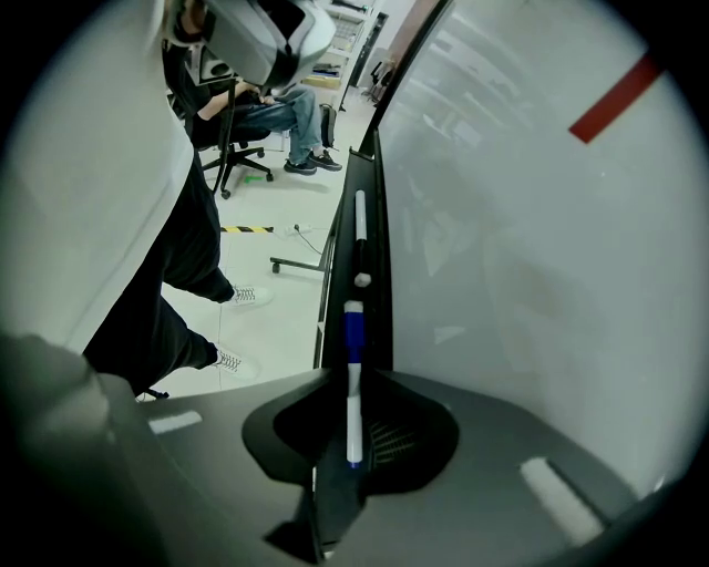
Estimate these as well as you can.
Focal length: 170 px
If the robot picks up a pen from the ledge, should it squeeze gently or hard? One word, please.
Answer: Gently
In this picture, how far from the camera is pixel (x=421, y=278)? In millimeters, please. Digits only.
Answer: 97
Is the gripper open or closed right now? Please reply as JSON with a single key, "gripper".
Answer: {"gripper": "open"}
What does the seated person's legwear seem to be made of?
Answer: It looks like blue denim.
